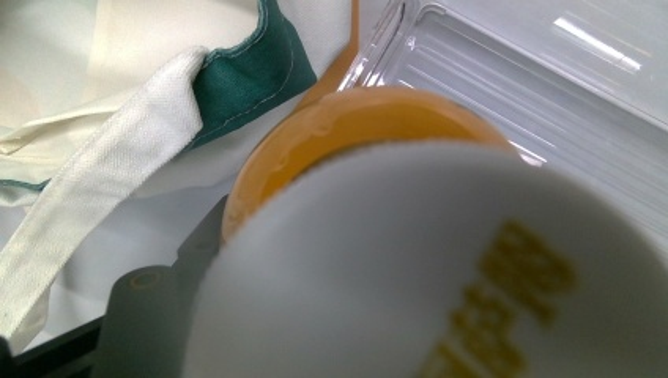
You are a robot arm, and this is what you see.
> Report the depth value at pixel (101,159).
123 mm
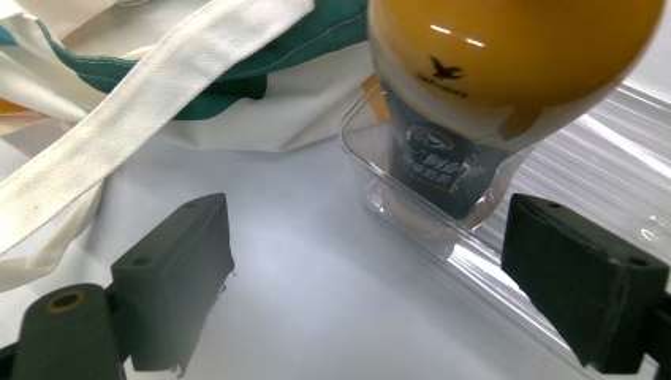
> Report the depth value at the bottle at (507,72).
63 mm
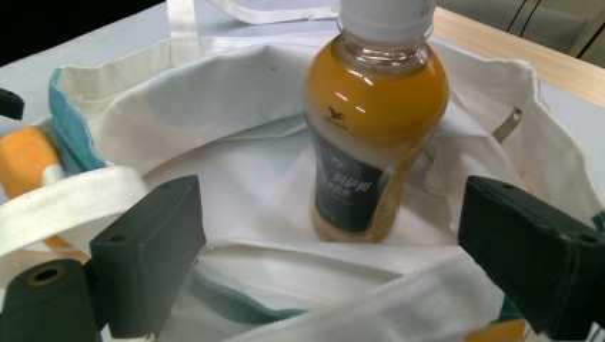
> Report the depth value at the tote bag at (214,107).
227 mm
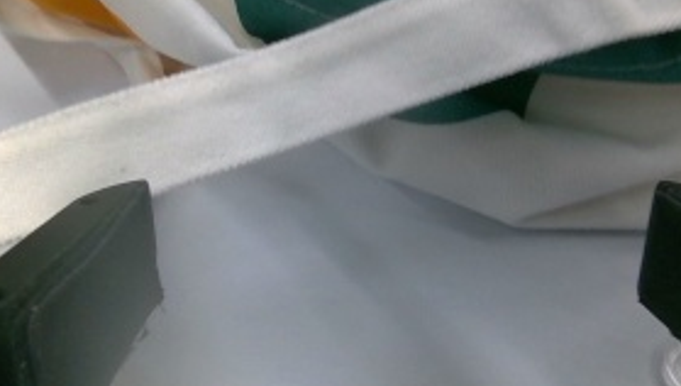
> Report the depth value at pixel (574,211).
162 mm
